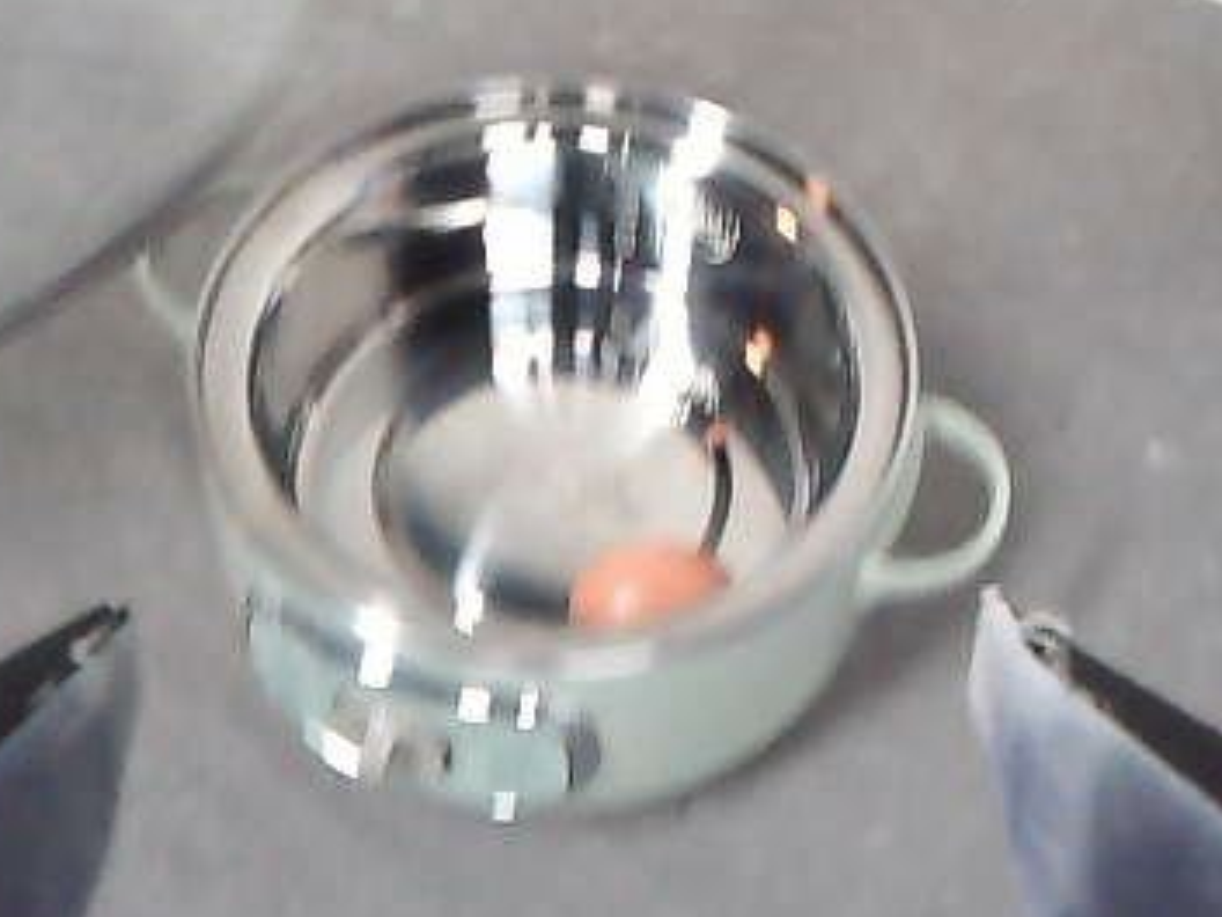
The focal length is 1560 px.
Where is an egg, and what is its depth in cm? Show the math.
Location: (640, 581)
Opposite edges: (569, 604), (714, 555)
Size in pixels = √((714 - 569)² + (604 - 555)²) = 153 px
Real size ≈ 5.4 cm
Depth = focal length × real size / size in pixels = 1560 × 5.4 / 153 = 55.1 cm
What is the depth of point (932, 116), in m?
0.75
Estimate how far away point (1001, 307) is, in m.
0.69
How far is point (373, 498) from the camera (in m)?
0.59
